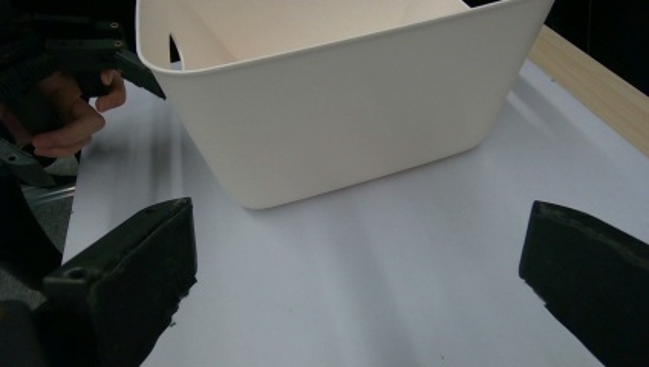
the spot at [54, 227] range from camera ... 1.069m
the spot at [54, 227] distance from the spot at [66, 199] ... 0.094m
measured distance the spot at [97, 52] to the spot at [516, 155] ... 0.356m
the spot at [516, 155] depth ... 0.303m
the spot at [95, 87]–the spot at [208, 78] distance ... 0.166m
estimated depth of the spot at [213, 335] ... 0.233m
